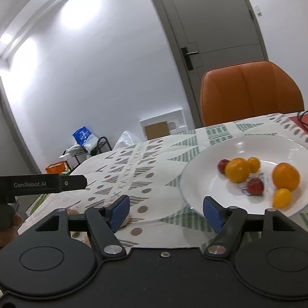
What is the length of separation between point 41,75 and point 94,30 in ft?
3.146

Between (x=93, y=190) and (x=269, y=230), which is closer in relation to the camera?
(x=269, y=230)

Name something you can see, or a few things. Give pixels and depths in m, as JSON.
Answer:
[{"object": "white plate", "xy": [208, 163], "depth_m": 0.294}]

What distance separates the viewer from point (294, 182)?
168 mm

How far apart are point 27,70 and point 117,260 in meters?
2.810

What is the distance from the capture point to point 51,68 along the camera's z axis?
1763 millimetres

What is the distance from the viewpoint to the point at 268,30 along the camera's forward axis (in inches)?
38.20

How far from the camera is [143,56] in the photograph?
1.531m

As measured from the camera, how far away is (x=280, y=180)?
0.181 metres

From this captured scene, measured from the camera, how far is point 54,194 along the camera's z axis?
18.14 inches

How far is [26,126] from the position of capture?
226.7 centimetres

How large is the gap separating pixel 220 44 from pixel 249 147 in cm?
148.9

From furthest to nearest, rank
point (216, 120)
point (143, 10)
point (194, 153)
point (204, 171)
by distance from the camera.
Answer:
1. point (143, 10)
2. point (216, 120)
3. point (194, 153)
4. point (204, 171)

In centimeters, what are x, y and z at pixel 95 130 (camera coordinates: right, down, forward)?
(-70.7, -28.5, 202.8)

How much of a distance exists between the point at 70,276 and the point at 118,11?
6.528ft

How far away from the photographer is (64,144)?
7.370ft

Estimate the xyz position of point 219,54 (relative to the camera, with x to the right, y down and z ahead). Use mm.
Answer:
(588, -914, 1355)

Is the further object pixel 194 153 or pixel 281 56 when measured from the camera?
pixel 281 56
